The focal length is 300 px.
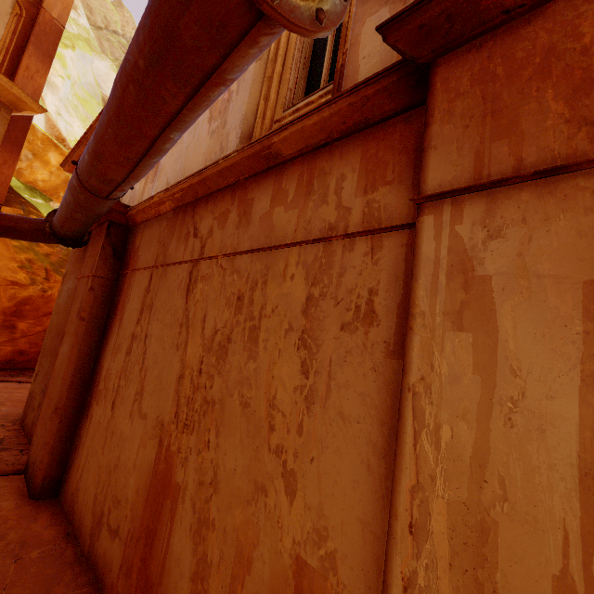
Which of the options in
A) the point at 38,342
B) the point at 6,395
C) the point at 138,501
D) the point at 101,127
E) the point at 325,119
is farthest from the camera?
the point at 38,342

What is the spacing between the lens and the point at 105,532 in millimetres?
2928

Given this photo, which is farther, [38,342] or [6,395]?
[38,342]

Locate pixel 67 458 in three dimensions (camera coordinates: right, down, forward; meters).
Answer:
(-3.15, 2.22, 4.07)

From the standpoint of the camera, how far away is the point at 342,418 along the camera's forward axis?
155 centimetres

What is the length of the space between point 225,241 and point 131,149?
39.5 inches

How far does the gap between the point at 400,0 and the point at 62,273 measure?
51.4 ft

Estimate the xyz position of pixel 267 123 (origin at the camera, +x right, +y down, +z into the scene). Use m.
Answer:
(-0.31, -1.82, 3.12)

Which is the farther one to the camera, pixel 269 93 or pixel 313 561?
pixel 269 93

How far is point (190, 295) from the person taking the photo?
9.52ft

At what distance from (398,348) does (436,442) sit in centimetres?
47

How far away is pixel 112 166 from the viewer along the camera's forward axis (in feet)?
8.70

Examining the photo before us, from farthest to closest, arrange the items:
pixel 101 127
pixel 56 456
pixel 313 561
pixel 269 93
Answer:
pixel 56 456 → pixel 269 93 → pixel 101 127 → pixel 313 561

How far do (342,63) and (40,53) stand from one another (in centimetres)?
1518

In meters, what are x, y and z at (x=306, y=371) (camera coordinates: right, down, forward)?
(0.06, 0.44, 1.77)

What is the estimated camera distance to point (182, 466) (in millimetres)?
2354

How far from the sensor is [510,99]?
3.77 feet

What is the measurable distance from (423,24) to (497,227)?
1056mm

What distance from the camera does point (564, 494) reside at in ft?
2.68

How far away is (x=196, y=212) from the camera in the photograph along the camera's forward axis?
3248 mm

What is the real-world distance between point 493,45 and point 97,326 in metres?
5.07

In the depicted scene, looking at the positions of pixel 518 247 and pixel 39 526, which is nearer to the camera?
pixel 518 247

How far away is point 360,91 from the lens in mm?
1815
